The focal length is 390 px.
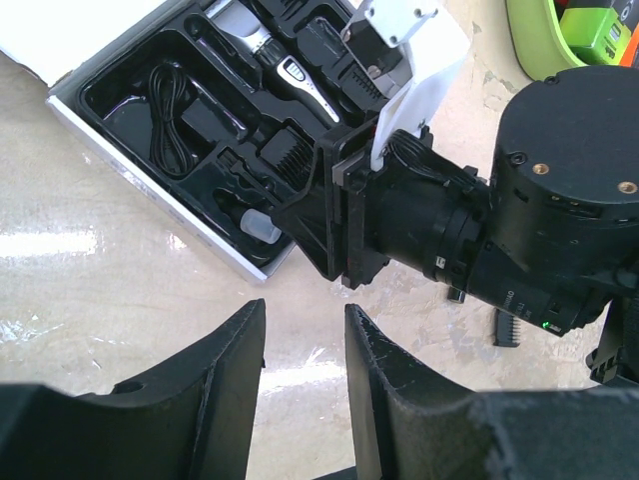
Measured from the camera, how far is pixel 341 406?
402 millimetres

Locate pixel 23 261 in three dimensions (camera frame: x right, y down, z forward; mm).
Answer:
(-240, 14, 305)

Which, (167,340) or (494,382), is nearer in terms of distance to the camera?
(167,340)

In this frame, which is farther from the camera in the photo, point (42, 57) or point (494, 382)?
point (494, 382)

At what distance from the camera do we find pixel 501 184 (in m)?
0.13

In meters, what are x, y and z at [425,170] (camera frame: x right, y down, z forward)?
(0.052, -0.038, 0.203)

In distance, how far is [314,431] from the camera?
0.39 metres

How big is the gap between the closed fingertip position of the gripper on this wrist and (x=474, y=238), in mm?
91

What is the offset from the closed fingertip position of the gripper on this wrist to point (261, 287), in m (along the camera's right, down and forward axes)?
(-0.055, 0.019, 0.232)

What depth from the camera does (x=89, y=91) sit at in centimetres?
28.7

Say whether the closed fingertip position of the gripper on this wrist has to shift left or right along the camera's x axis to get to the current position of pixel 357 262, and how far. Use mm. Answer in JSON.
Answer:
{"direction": "right", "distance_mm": 27}

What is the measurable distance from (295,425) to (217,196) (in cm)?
23.3

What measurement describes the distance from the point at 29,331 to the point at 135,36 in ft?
0.81

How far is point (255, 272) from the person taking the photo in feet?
1.04

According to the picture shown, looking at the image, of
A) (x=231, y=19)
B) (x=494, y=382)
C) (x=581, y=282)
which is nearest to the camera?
(x=581, y=282)

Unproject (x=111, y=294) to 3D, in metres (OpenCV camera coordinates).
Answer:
(-0.182, 0.043, 0.327)

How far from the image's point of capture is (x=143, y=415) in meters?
0.04

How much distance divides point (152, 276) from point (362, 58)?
0.873ft

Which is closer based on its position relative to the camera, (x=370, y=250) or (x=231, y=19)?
(x=370, y=250)

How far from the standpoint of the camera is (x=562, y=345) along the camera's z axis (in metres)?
0.55

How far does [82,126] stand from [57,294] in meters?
0.14

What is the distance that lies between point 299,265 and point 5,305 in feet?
0.80

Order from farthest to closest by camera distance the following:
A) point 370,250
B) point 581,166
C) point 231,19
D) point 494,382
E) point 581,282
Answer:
point 494,382 > point 231,19 > point 370,250 > point 581,282 > point 581,166

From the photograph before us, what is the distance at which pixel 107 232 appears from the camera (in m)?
0.33

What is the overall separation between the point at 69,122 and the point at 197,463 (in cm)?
29.5

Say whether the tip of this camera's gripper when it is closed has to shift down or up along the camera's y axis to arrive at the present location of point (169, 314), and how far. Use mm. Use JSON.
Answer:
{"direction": "down", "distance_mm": 39}

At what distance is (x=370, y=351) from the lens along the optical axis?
0.10 metres
